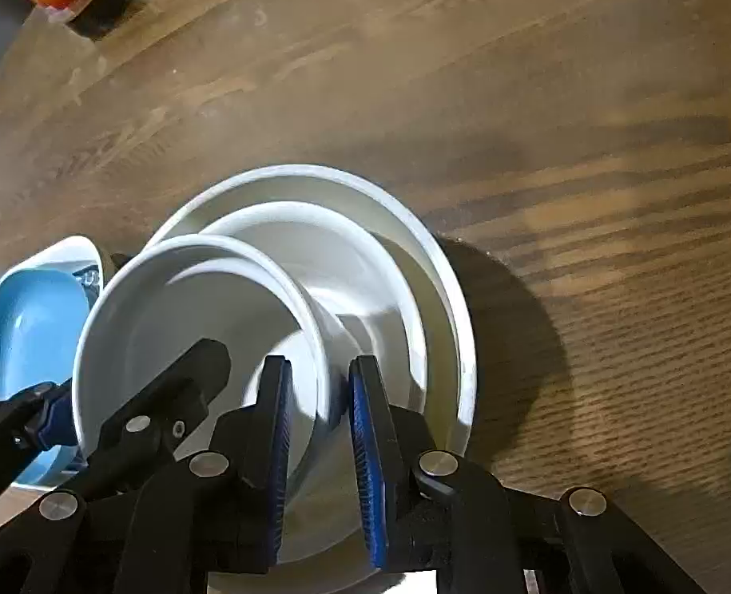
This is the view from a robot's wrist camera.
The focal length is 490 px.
(1) Depth reading at the spot at 725,172, in cm? Tell me briefly.
Solution: Along the camera's viewing axis, the spot at 725,172 is 15.3 centimeters out.
(2) How much distance separates the camera from the spot at 195,38, in cm? Tell me briefly.
Solution: The range from the camera to the spot at 195,38 is 29.7 centimeters.
(3) Checking: how far is the spot at 572,454 from my camera right now, in cm? Tell me briefly.
Solution: The z-distance from the camera to the spot at 572,454 is 15.8 centimeters.
(4) How much distance separates the camera from the spot at 393,74, in cm? Tell me briefly.
Solution: From where the picture was taken, the spot at 393,74 is about 22.4 centimeters away.
(5) Estimate how far from the lens the spot at 278,378 is. (Unit: cm) Tell me briefly.
Solution: The spot at 278,378 has a depth from the camera of 11.0 centimeters.
